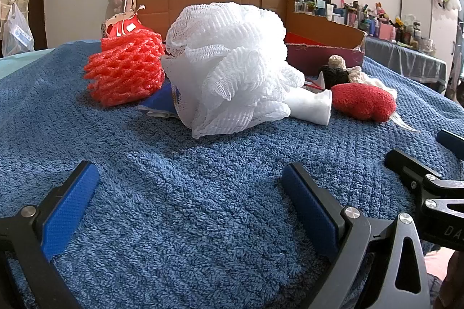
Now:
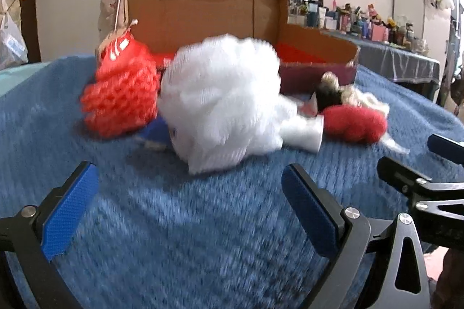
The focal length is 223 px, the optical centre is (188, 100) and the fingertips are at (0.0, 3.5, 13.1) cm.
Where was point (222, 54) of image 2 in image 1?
[227, 14]
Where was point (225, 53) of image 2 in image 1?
[230, 13]
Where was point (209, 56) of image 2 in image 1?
[215, 15]
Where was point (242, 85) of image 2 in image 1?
[248, 42]
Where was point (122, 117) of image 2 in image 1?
[125, 86]
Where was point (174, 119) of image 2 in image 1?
[178, 81]
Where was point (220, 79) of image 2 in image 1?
[225, 36]
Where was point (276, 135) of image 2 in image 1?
[283, 102]
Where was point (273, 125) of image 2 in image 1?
[280, 90]
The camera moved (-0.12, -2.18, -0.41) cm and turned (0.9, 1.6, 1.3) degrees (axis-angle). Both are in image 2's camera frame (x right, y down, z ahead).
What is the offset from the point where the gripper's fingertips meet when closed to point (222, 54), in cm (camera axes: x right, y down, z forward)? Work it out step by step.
In image 1: (227, 14)
Lens distortion: too large to triangulate
Depth by eye ≈ 12.5 cm
Right of the camera = (x - centre x) · depth / focal length = (222 - 188) · 12.5 / 223 = 1.9 cm
Down from the camera = (y - centre y) · depth / focal length = (54 - 100) · 12.5 / 223 = -2.6 cm
From the fingertips = (right, down, depth) - fingertips = (1.9, -2.6, 12.5) - (0.0, 3.5, 13.1) = (1.9, -6.1, -0.6) cm
Would the fingertips close on that exact spot? no
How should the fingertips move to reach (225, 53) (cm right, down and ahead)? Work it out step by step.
In image 1: (230, 13)
Lens distortion: too large to triangulate
Depth by eye ≈ 12.6 cm
Right of the camera = (x - centre x) · depth / focal length = (225 - 188) · 12.6 / 223 = 2.1 cm
Down from the camera = (y - centre y) · depth / focal length = (53 - 100) · 12.6 / 223 = -2.7 cm
From the fingertips = (right, down, depth) - fingertips = (2.1, -2.7, 12.6) - (0.0, 3.5, 13.1) = (2.1, -6.2, -0.5) cm
Would the fingertips close on that exact spot? no
